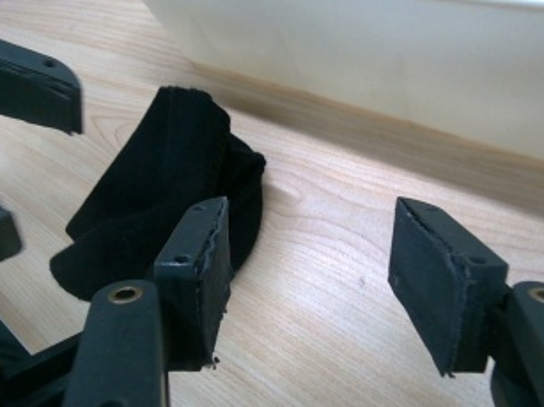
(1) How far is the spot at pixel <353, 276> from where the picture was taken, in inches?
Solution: Somewhere near 6.2 inches.
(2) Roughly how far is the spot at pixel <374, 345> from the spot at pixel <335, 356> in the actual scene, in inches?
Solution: It's about 0.6 inches.
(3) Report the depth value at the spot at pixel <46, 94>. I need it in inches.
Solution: Estimated at 4.5 inches.
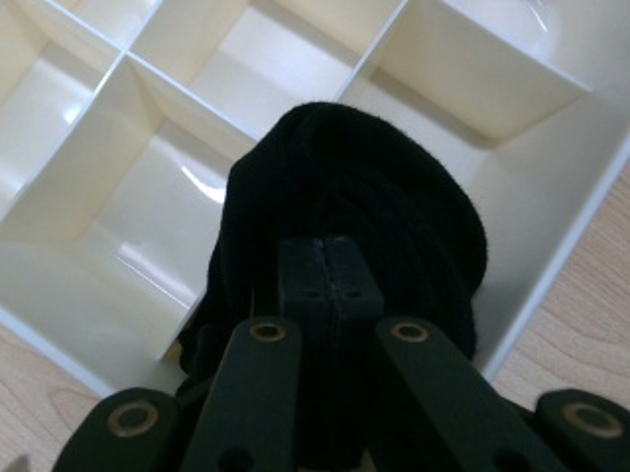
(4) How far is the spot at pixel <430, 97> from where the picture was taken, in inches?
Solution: Somewhere near 6.5 inches.
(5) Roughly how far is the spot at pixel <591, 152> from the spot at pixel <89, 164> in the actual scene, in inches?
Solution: It's about 5.4 inches.
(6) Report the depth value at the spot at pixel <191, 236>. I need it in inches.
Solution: Estimated at 6.2 inches.
